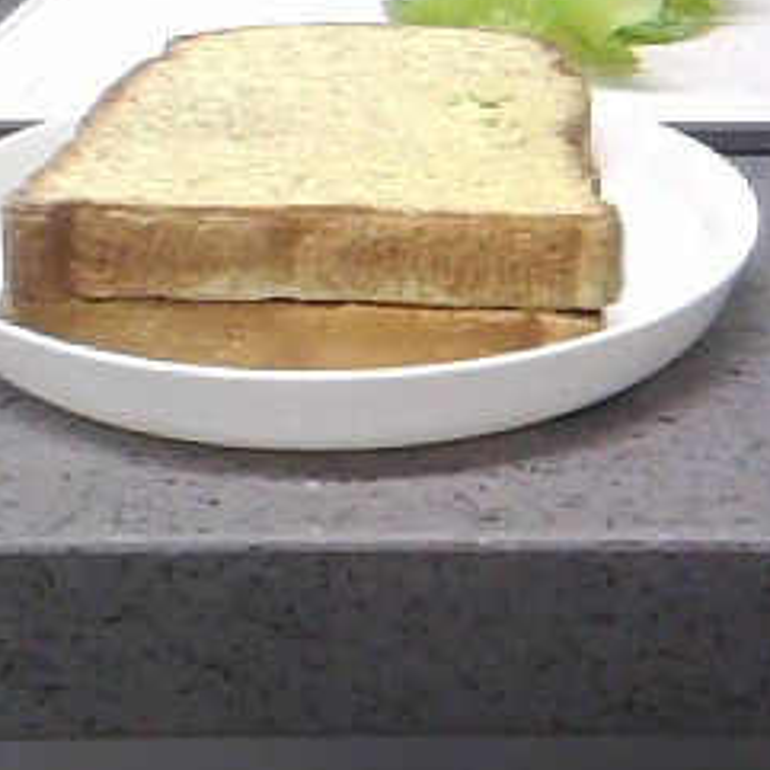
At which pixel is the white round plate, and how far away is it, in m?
(678, 215), 0.375 m
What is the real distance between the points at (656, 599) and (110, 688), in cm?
9.4
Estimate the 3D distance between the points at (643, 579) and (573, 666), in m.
0.020
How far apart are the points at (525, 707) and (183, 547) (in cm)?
6.5
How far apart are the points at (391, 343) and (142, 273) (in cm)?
4.8
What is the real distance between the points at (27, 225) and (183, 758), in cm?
10.5
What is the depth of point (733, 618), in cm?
26.4
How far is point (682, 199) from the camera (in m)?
0.377
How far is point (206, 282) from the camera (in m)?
0.291
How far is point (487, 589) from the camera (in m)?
0.263
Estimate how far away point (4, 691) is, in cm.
27.0
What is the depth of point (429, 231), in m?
0.286
